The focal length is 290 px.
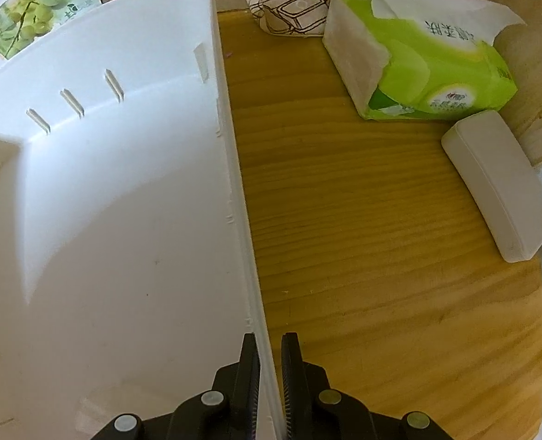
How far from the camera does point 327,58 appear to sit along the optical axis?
222 millimetres

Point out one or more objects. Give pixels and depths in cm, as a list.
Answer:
- green tissue pack (428, 57): 13.8 cm
- white case (497, 183): 16.7 cm
- white bin (105, 219): 16.3 cm

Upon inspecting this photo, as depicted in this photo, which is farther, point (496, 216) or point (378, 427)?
point (496, 216)

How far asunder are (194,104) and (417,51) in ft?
0.50

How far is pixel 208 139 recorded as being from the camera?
17.8 centimetres

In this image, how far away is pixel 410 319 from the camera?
0.545 ft

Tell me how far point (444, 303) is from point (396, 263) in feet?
0.17

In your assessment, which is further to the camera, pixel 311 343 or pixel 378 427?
pixel 311 343

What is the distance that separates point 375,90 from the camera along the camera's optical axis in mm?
169

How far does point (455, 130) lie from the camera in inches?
7.08

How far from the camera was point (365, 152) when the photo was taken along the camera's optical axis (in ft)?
0.65

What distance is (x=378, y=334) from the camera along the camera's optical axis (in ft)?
0.53

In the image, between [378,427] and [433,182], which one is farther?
[433,182]

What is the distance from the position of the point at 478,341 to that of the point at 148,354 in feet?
0.79

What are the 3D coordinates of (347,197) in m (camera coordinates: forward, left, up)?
(0.186, -0.051, 0.016)

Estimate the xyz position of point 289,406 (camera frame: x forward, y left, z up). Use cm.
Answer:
(6.8, -0.5, -5.3)

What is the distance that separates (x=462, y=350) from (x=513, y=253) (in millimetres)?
90

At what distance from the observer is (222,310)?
15.2 cm
